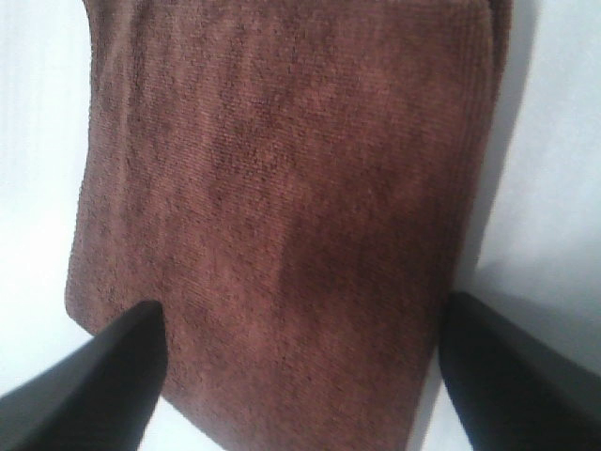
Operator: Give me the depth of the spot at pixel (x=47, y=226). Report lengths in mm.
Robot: 242
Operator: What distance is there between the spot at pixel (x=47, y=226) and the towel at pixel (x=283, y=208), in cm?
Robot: 16.3
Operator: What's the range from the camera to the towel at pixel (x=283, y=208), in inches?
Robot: 5.3
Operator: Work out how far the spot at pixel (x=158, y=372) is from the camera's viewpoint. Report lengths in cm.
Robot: 11.3
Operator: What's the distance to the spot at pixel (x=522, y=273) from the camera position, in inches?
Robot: 4.1
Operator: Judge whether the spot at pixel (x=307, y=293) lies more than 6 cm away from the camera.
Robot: Yes
